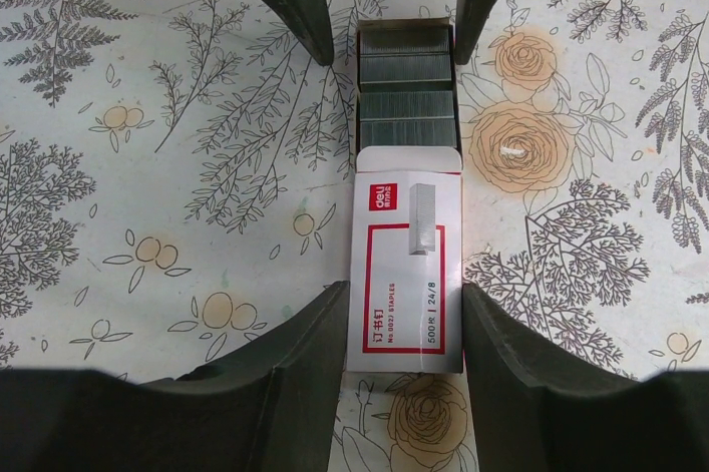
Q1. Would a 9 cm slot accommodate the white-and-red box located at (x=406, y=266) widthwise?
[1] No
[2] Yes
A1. [2] Yes

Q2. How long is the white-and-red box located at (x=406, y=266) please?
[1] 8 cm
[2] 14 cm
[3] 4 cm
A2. [1] 8 cm

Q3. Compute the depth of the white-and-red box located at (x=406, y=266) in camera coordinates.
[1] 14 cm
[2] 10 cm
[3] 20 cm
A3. [1] 14 cm

